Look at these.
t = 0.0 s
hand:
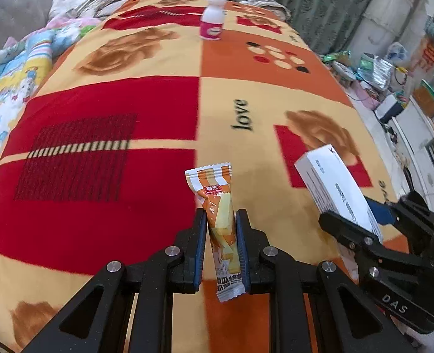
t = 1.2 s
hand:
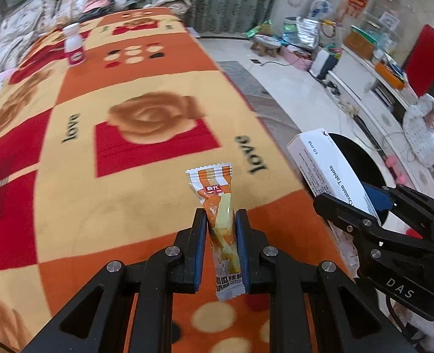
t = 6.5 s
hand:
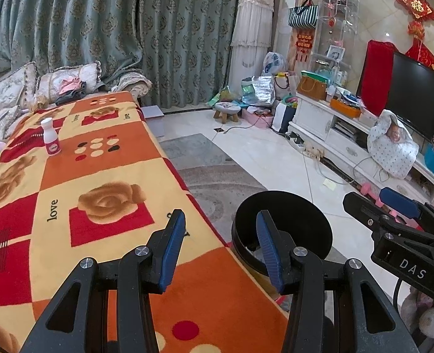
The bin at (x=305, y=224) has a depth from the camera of 40.1 cm.
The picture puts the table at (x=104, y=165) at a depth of 40.5 cm.
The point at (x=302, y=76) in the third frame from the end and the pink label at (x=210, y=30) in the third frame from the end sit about 21.7 cm from each other.
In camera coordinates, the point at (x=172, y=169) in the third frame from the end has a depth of 18.4 cm.
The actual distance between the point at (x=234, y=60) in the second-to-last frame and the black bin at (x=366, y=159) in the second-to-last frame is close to 141.1 cm.
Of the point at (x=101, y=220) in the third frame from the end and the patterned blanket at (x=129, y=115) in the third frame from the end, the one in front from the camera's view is the point at (x=101, y=220) in the third frame from the end.
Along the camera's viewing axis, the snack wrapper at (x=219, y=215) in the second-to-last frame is 10.9 cm out.
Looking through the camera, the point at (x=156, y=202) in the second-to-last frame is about 18.9 cm away.
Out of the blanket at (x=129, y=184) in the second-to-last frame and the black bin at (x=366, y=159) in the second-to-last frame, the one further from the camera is the black bin.
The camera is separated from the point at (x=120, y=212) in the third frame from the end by 15.5 cm.
